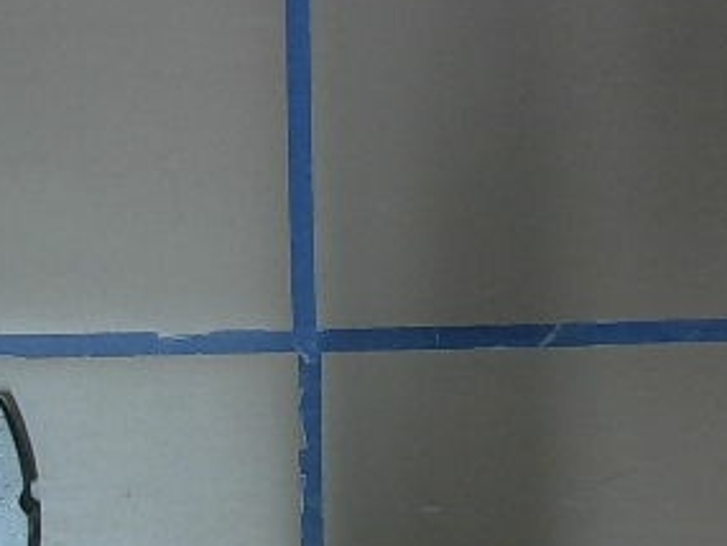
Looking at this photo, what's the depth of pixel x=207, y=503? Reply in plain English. About 498mm.
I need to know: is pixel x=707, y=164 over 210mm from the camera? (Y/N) Y
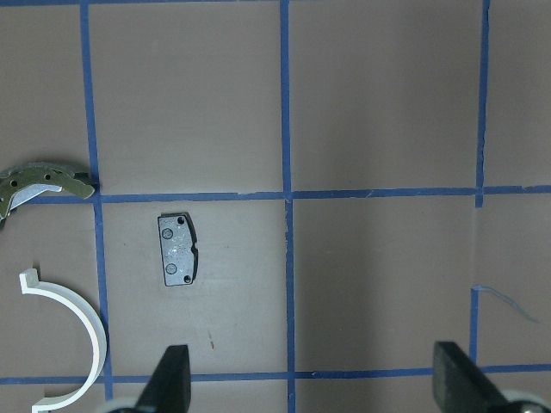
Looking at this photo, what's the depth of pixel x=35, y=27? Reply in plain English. About 476mm.
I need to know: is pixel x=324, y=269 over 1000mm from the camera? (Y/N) N
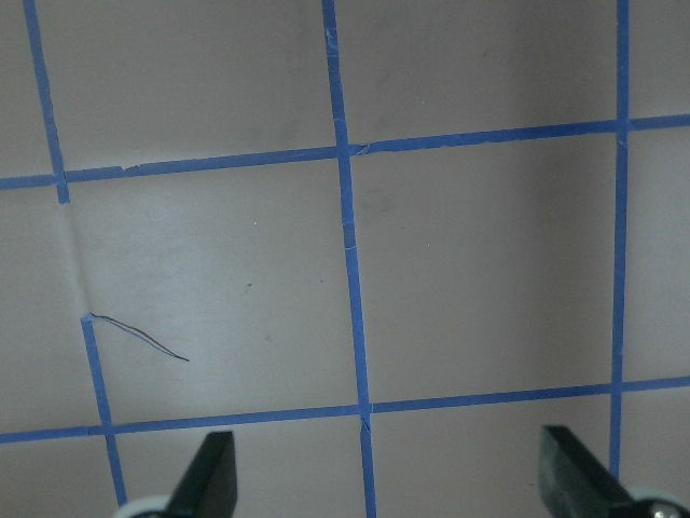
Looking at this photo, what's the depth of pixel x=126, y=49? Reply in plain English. About 412mm.
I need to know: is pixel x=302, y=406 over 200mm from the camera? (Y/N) Y
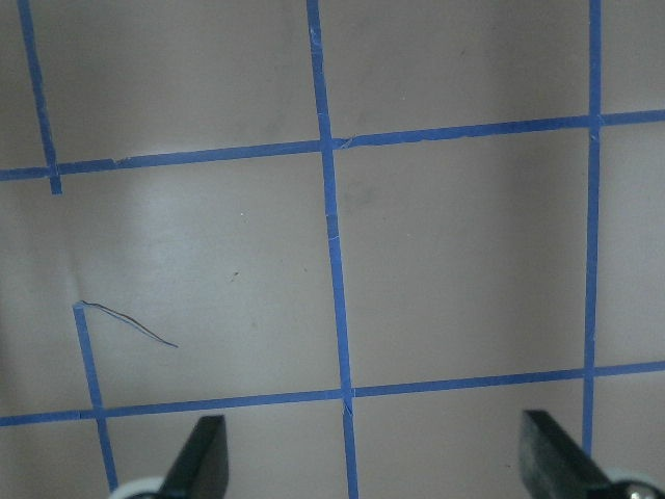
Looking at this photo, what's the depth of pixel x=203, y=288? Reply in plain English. About 455mm.
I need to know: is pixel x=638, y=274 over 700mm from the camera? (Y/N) N
